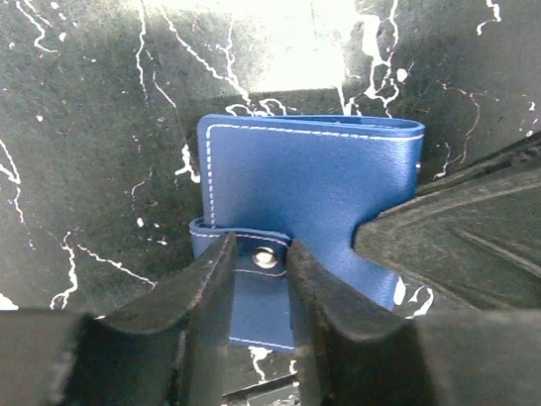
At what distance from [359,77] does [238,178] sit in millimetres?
62

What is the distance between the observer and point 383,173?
13.1 centimetres

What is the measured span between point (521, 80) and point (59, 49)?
18.1 cm

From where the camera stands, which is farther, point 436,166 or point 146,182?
point 436,166

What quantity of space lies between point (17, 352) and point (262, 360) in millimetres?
188

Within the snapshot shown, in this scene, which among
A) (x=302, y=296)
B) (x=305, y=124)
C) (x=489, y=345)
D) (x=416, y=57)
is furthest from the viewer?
(x=416, y=57)

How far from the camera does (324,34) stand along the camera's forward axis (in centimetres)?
14.0

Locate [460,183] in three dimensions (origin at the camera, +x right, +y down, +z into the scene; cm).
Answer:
(6.3, -0.6, 12.8)

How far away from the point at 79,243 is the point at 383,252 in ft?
0.391

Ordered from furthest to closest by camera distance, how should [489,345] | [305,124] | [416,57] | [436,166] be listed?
[436,166], [416,57], [305,124], [489,345]

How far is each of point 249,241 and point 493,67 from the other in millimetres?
123

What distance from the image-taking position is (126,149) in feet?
0.473

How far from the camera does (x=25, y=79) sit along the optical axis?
0.127 metres

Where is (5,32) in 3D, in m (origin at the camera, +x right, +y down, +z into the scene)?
(-0.085, -0.055, 0.121)

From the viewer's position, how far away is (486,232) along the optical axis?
116mm

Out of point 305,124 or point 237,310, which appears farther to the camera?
point 237,310

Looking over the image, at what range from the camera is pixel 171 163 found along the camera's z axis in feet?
0.492

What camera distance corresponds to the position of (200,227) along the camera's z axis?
15.2 cm

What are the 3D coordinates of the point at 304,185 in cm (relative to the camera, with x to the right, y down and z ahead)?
(1.2, -0.6, 13.8)

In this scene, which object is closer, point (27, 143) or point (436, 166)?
point (27, 143)

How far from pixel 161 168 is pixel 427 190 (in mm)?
99

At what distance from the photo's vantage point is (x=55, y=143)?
0.138 m

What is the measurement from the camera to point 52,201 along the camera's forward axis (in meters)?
0.147
